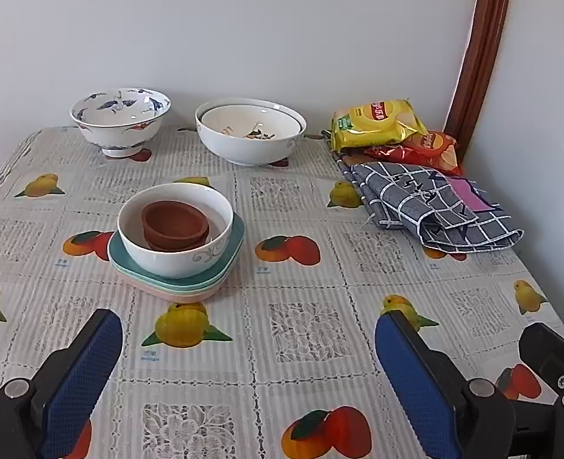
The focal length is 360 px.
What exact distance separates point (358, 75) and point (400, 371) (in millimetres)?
732

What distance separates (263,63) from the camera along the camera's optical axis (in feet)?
2.17

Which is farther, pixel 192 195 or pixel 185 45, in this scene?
pixel 185 45

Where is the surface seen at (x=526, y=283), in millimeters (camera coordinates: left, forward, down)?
(-395, 477, 88)

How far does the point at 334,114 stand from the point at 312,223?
0.31 metres

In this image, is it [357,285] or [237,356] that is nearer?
[237,356]

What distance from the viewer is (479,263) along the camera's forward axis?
0.50 m

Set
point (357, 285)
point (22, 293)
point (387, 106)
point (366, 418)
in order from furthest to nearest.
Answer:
point (387, 106) > point (357, 285) > point (22, 293) > point (366, 418)

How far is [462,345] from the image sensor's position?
14.73 inches

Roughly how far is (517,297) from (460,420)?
49.9cm

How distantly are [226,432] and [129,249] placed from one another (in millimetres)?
193

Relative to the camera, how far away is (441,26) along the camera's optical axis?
667 millimetres

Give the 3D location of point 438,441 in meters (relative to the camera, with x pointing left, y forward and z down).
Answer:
(-0.040, 0.072, 0.052)

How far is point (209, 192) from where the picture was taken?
40.2 centimetres

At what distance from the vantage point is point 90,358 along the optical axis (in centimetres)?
8.7

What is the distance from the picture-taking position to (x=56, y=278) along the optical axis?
0.35m

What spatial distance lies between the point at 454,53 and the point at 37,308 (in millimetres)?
933

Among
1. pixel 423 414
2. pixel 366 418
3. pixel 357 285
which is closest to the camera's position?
pixel 423 414

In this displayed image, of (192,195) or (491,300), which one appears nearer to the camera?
(192,195)

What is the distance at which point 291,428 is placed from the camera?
0.28 metres

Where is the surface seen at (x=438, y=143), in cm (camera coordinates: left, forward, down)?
(-31.6, 65.7, -16.7)

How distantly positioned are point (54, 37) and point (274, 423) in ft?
2.40

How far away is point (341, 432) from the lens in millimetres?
284
